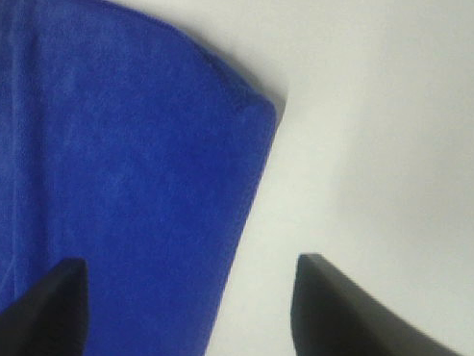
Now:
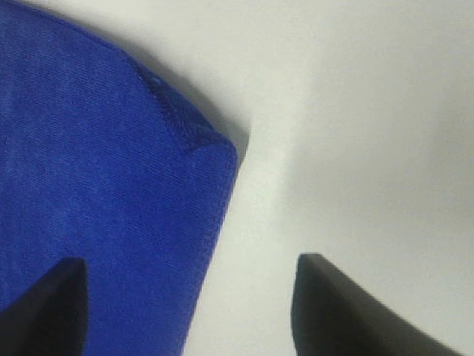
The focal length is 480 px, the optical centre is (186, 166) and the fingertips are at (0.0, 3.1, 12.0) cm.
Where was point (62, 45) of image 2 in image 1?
[123, 30]
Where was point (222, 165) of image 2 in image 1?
[262, 125]
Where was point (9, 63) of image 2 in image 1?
[73, 48]
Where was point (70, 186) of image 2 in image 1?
[124, 153]
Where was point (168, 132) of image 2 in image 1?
[216, 100]
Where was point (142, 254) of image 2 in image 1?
[188, 210]
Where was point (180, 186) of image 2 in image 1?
[224, 146]
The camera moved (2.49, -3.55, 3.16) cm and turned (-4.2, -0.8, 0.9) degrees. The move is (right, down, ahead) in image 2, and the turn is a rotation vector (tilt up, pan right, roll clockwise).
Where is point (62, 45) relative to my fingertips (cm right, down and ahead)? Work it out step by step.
Same point in image 1: (123, 30)
Lens distortion: small
Corrected for the turn = (123, 30) rotated by (4.2, 0.8, -0.9) degrees = (126, -8)
Disparity in x = 126 - 62 = 64 px
Pixels from centre = 126 - 186 = -60 px
Depth = (focal length × move right - pixels from centre × move ahead) / disparity = (480 × 2.49 - (-60) × 3.16) / 64 = (1195.2 - (-189.6)) / 64 = 1384.8 / 64 = 21.6 cm
Right of the camera = (x - centre x) × depth / focal length = (62 - 186) × 21.6 / 480 = -5.6 cm
Down from the camera = (y - centre y) × depth / focal length = (45 - 166) × 21.6 / 480 = -5.4 cm
Offset = (right, down, depth) - fingertips = (-5.6, -5.4, 21.6) - (0.0, 3.1, 12.0) = (-5.6, -8.5, 9.6) cm
If I closed now, would that point be between the fingertips? no
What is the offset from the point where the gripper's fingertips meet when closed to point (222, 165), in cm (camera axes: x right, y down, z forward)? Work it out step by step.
Same point in image 1: (262, 125)
Lens distortion: small
Corrected for the turn = (262, 125) rotated by (4.2, 0.8, -0.9) degrees = (269, 88)
Disparity in y = 88 - 165 = -77 px
Pixels from centre = 88 - 166 = -78 px
Depth = (focal length × move down - pixels from centre × move ahead) / disparity = (480 × (-3.55) - (-78) × 3.16) / (-77) = (-1704 - (-246.48)) / (-77) = -1457.52 / (-77) = 18.9 cm
Right of the camera = (x - centre x) × depth / focal length = (222 - 186) × 18.9 / 480 = 1.4 cm
Down from the camera = (y - centre y) × depth / focal length = (165 - 166) × 18.9 / 480 = 0.0 cm
Offset = (right, down, depth) - fingertips = (1.4, 0.0, 18.9) - (0.0, 3.1, 12.0) = (1.4, -3.1, 6.9) cm
If I closed now, would that point be between the fingertips? no
